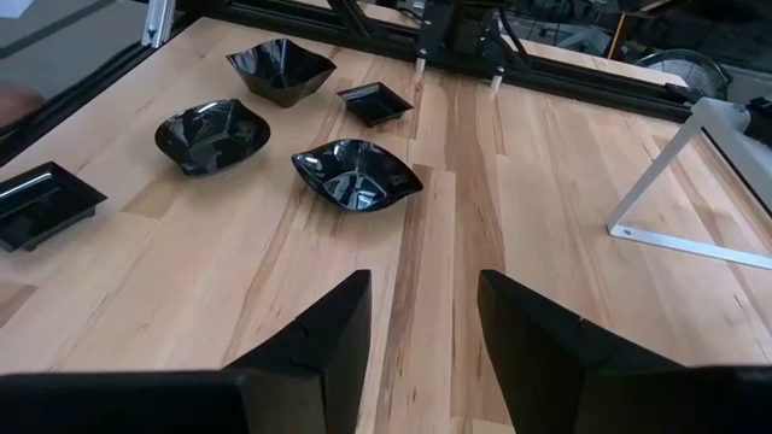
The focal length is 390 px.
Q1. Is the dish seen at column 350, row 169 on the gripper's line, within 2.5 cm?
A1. no

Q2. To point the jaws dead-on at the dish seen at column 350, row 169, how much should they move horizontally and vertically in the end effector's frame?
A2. left: 4.8 cm, then down: 2.7 cm

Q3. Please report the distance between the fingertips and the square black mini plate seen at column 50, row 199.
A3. 30.8 cm

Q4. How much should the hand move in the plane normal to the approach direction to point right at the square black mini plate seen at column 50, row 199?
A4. left: 25.7 cm, then down: 3.0 cm

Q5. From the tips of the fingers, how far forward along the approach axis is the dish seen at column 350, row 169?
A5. 24.4 cm

